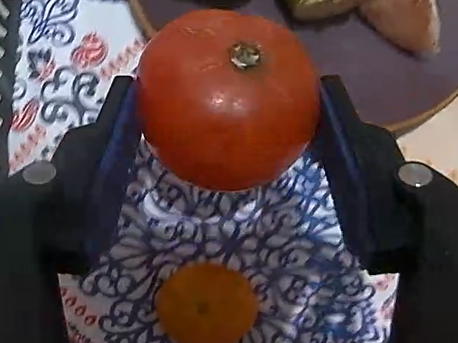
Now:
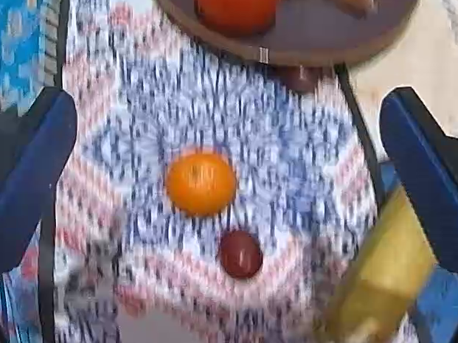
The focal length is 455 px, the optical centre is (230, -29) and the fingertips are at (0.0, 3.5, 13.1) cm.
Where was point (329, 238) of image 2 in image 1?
out of view
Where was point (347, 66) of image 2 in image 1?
[398, 132]
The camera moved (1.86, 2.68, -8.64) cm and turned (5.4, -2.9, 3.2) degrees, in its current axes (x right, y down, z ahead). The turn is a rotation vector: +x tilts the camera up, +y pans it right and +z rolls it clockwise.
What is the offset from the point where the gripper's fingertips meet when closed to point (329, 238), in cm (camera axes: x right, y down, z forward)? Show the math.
Same point in image 1: out of view, so can't triangulate
Estimated depth ≈ 19.2 cm
Right of the camera ≈ 4.9 cm
Down from the camera ≈ 13.2 cm
Offset = (right, down, depth) - fingertips = (4.9, 13.2, 19.2) - (0.0, 3.5, 13.1) = (4.9, 9.7, 6.1) cm
If I closed now, would that point be between the fingertips? no
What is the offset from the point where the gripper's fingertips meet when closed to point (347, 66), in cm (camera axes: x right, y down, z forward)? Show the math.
Same point in image 1: (398, 132)
Lens distortion: noticeable, but triangulation still works here
Corrected for the turn = (398, 132) rotated by (-5.4, 2.9, -3.2) degrees = (442, 175)
Shift in y = 175 - 66 = 109 px
Pixels from centre = 175 - (-29) = 204 px
Depth = (focal length · move down - pixels from centre · move ahead) / shift = (455 · 2.68 - 204 · (-8.64)) / 109 = (1219.4 - (-1762.56)) / 109 = 2981.96 / 109 = 27.4 cm
Right of the camera ≈ 7.3 cm
Down from the camera ≈ 5.9 cm
Offset = (right, down, depth) - fingertips = (7.3, 5.9, 27.4) - (0.0, 3.5, 13.1) = (7.3, 2.4, 14.3) cm
If I closed now, would that point be between the fingertips? no
